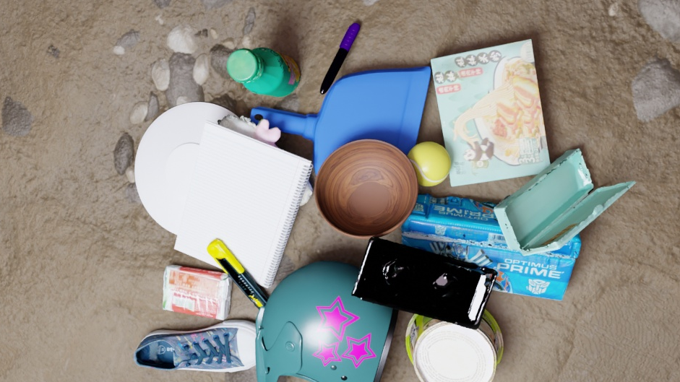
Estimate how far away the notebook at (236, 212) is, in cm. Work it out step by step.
Edges: (259, 141), (216, 267)
True size across the line of sight ≈ 21.2 cm
Size in pixels = √((259 - 216)² + (267 - 141)²) = 133 px
Focal length ≈ 660 px
Distance from the camera = focal length · true size / size in pixels = 660 · 21.2 / 133 = 105.2 cm
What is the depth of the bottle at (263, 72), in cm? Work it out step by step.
Edges: (229, 55), (297, 86)
True size across the line of sight ≈ 11.0 cm
Size in pixels = √((297 - 229)² + (86 - 55)²) = 75 px
Distance from the camera = focal length · true size / size in pixels = 660 · 11.0 / 75 = 96.8 cm
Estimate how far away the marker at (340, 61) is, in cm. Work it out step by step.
Edges: (358, 21), (321, 94)
True size across the line of sight ≈ 12.5 cm
Size in pixels = √((358 - 321)² + (94 - 21)²) = 82 px
Distance from the camera = focal length · true size / size in pixels = 660 · 12.5 / 82 = 100.6 cm
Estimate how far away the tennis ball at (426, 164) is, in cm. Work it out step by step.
Edges: (421, 142), (439, 184)
True size across the line of sight ≈ 6.6 cm
Size in pixels = √((439 - 421)² + (184 - 142)²) = 46 px
Distance from the camera = focal length · true size / size in pixels = 660 · 6.6 / 46 = 94.7 cm
